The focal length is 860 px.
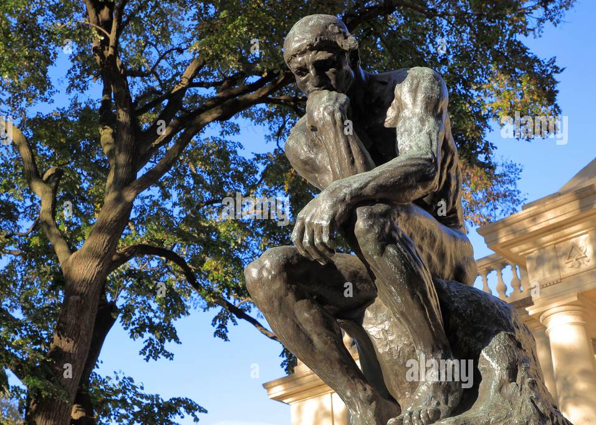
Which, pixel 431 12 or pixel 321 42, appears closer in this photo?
pixel 321 42

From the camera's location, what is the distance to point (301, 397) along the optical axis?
56.5 feet

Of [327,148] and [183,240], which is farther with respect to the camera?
[183,240]

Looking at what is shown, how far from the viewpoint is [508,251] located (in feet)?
50.5

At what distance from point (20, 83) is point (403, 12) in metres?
6.65

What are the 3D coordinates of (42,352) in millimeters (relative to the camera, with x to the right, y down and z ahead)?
(-3964, 2162, 13144)

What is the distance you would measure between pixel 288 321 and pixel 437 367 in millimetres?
628

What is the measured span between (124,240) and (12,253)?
2080mm

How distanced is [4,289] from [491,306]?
41.3ft

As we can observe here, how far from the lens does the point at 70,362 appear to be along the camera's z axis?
1282 cm

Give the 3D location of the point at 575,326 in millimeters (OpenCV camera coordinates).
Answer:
(4565, 1881, 14394)

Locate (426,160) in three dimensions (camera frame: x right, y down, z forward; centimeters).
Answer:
(51, -21, 346)

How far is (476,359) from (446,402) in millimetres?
263

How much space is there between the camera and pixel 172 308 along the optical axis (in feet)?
55.9

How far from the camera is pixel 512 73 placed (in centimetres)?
1439

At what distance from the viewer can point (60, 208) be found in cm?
1646

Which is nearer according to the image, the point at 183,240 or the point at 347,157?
the point at 347,157

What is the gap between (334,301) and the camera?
364 cm

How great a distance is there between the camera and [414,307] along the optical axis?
3268mm

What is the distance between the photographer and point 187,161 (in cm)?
1734

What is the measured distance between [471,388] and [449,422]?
332 mm
